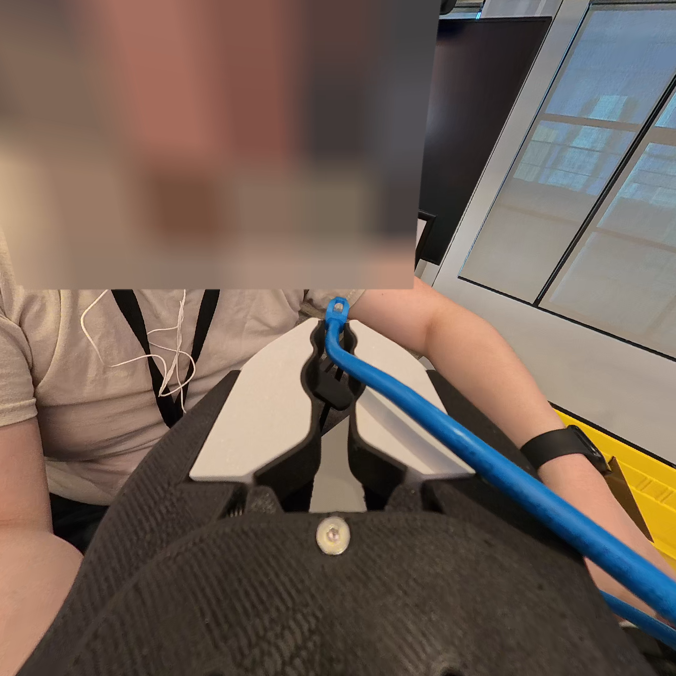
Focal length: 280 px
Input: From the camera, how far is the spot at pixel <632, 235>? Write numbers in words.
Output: Two hundred sixteen centimetres.
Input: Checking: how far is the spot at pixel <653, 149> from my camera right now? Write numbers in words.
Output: Two hundred two centimetres.
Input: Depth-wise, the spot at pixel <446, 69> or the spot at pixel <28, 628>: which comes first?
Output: The spot at pixel <28, 628>.
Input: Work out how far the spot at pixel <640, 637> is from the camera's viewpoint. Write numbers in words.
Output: Fourteen centimetres.
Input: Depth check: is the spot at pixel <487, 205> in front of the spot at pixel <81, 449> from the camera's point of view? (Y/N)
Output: N.
